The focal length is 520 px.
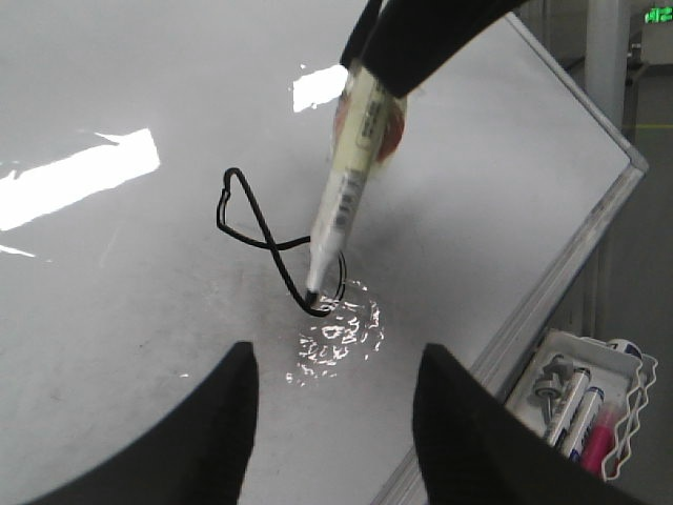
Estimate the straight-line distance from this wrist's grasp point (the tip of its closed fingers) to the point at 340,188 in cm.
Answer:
8.2

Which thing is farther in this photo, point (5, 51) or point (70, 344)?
point (5, 51)

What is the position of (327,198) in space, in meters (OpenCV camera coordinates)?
(-0.003, -0.012, 0.188)

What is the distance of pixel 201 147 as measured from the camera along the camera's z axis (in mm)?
258

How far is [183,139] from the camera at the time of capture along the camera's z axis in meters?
0.255

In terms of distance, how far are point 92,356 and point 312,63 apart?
239 millimetres

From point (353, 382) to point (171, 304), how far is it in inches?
3.37

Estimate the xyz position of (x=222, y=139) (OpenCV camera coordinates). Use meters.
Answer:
(-0.059, -0.048, 0.269)

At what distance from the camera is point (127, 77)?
25.9 cm

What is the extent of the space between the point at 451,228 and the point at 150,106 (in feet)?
0.640

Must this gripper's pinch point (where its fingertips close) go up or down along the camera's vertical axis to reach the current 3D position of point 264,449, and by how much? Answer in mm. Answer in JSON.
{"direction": "down", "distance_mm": 48}

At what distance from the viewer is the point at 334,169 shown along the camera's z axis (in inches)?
7.28

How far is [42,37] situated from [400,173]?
0.209m

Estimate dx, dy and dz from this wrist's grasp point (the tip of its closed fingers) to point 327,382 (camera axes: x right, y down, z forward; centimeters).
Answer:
(-0.4, 3.2, 10.6)

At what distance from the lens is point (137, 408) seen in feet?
0.589

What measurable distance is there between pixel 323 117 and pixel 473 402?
26.0 centimetres

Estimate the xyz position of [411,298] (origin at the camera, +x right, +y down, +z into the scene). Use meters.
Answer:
(0.040, 0.036, 0.278)

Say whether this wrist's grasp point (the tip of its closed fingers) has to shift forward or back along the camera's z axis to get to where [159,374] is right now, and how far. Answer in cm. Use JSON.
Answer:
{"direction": "forward", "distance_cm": 7.2}

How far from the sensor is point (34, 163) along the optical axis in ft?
0.688

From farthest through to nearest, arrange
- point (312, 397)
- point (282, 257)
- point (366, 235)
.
1. point (366, 235)
2. point (282, 257)
3. point (312, 397)

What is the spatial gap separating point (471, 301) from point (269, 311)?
13.9 centimetres

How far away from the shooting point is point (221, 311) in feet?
0.697

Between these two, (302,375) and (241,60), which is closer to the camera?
(302,375)

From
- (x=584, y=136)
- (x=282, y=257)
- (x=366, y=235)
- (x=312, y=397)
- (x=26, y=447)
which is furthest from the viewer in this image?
(x=584, y=136)

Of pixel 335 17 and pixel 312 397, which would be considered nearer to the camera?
pixel 312 397

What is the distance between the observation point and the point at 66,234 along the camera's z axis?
7.78 inches

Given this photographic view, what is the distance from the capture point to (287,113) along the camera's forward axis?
1.016 ft
